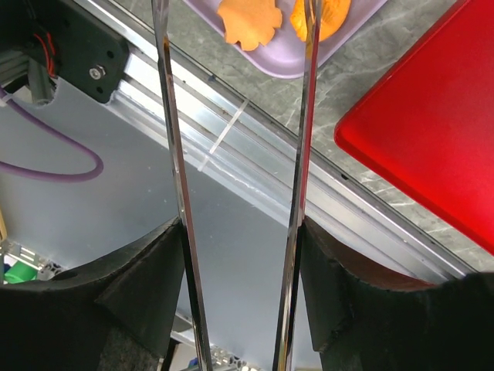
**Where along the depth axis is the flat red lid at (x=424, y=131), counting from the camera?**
Approximately 239mm

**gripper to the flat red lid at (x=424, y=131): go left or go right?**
Right

